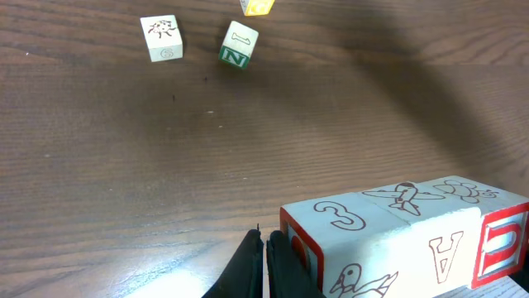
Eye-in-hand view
### the block at column 160, row 26 relative to the jaws, all three axes please
96 mm to the left, 66 mm up, 194 mm forward

